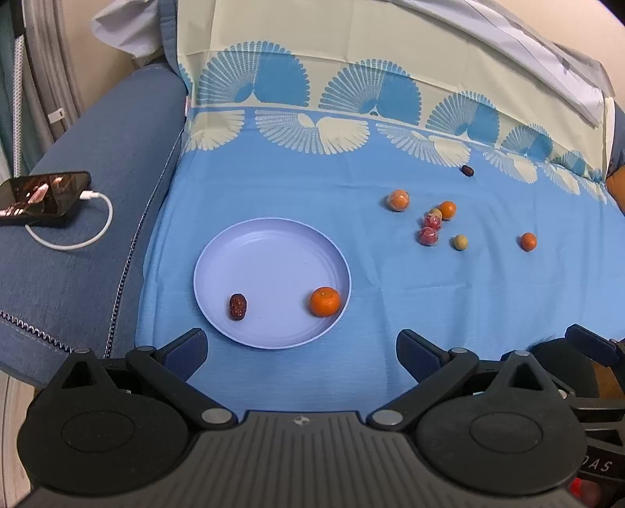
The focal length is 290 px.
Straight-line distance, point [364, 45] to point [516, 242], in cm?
56
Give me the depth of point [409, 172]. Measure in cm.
58
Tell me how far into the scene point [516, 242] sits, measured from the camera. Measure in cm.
48
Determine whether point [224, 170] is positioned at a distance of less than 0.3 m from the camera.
no
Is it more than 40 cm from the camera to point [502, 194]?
yes
